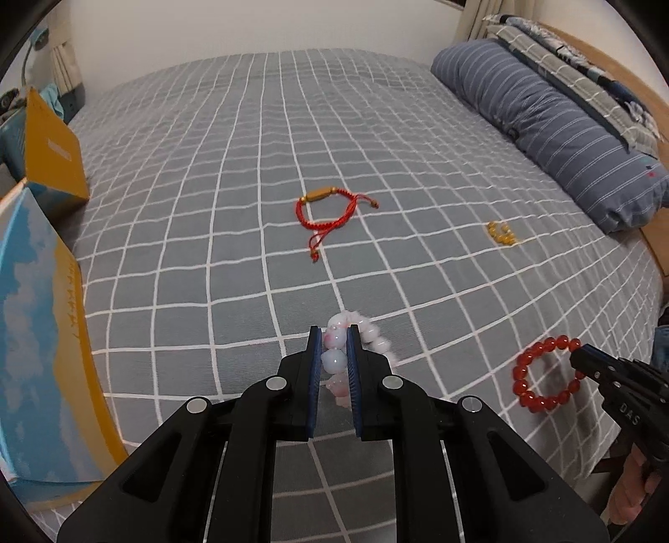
What is the true 3D distance from the grey checked sheet at (251, 146) to the gold tube at (320, 194)?
16.5 centimetres
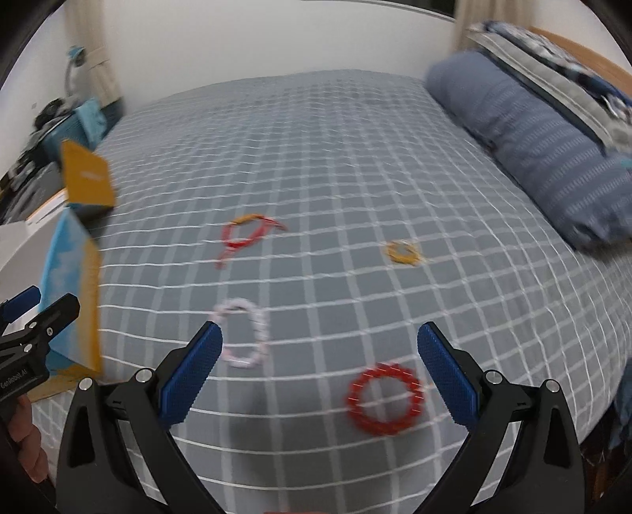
What is the true 3D distance from the spot at pixel (200, 201) to the bed at (356, 157)?
31.4 centimetres
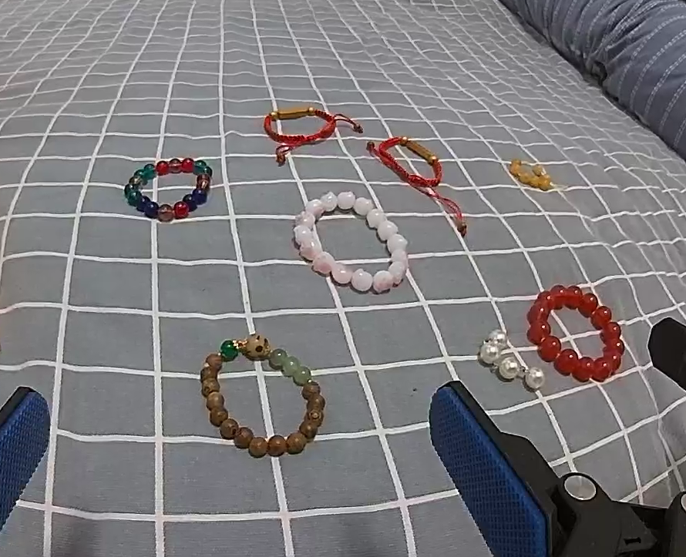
What is the true 3D distance from the spot at pixel (285, 331) to the spot at pixel (512, 31)?
92.7 centimetres
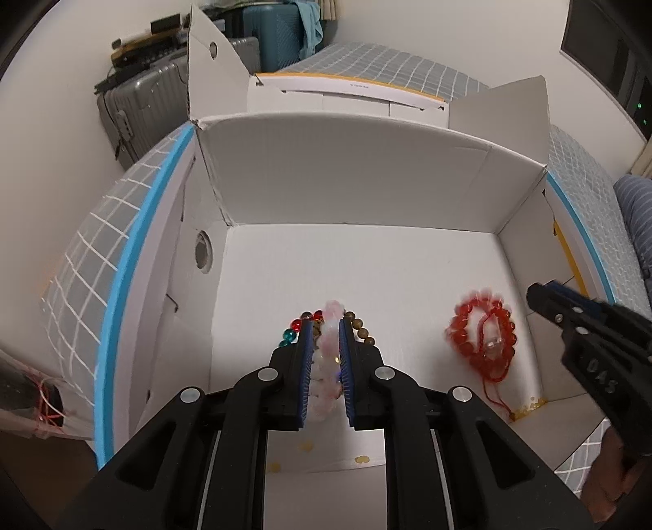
What is the true 3D distance from the white cardboard box at (367, 188) to the spot at pixel (430, 287)?
10.8 centimetres
